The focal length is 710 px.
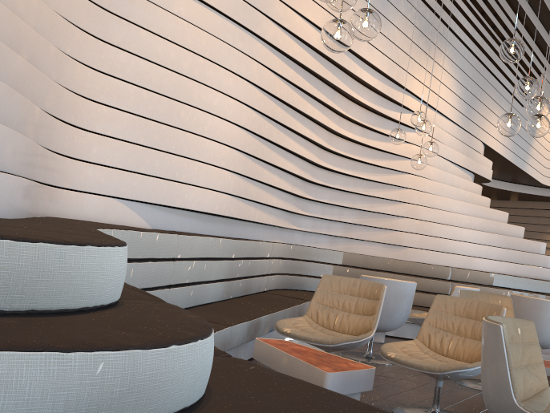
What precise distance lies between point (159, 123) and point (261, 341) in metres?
1.64

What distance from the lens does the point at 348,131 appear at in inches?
305

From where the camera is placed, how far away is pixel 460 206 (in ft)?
30.7

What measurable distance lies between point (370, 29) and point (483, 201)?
273 inches

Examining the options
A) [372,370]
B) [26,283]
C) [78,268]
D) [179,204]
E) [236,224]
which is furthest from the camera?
[236,224]

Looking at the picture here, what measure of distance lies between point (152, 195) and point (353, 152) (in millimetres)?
3714

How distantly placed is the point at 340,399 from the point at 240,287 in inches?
175

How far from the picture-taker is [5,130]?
2.76 metres

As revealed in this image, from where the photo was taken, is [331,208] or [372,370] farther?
[331,208]

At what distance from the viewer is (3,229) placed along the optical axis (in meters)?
1.75

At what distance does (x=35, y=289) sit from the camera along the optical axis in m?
1.64

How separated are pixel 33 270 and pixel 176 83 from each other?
3.41 m

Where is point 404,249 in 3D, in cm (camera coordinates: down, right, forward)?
(53, 162, 876)

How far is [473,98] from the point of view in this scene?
33.7ft

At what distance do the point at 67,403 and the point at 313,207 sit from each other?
6.87m

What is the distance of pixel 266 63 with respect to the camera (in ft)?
19.2

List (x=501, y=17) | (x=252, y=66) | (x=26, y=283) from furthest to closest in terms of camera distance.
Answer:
1. (x=501, y=17)
2. (x=252, y=66)
3. (x=26, y=283)

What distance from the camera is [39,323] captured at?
1563mm

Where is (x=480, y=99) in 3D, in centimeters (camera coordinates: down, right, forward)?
(-160, 309, 1055)

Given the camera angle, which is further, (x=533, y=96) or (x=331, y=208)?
(x=331, y=208)

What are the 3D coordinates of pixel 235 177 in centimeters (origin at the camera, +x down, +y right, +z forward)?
(-23, -32, 576)

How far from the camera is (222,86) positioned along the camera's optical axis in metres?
5.34

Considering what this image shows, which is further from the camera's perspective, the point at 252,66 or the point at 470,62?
the point at 470,62
